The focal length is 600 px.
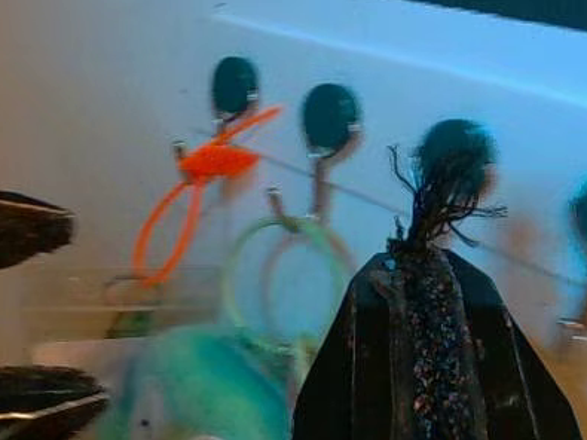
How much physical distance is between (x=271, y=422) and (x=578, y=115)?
0.111 metres

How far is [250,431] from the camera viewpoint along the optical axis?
16.6 centimetres

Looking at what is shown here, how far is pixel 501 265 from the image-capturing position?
13.8 cm

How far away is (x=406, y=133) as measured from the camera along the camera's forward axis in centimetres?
15.5

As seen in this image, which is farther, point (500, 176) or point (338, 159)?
point (338, 159)

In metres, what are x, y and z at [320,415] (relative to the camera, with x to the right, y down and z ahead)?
(0.003, 0.024, 0.074)

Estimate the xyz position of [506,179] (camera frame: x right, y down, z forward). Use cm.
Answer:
(5.0, -1.0, 13.7)

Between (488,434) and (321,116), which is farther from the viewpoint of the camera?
(321,116)

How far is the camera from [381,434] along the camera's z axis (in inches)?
2.71

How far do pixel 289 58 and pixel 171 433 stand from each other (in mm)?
115

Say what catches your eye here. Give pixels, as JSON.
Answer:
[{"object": "black tasselled cord", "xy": [440, 295]}]

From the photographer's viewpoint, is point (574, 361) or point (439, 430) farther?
point (574, 361)

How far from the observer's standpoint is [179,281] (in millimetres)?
214

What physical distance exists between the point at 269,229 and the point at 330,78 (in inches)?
1.96

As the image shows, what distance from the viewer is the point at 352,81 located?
0.547ft

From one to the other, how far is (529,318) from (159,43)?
16.5 cm

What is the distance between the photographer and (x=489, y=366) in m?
0.076

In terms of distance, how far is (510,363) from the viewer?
7.7 cm
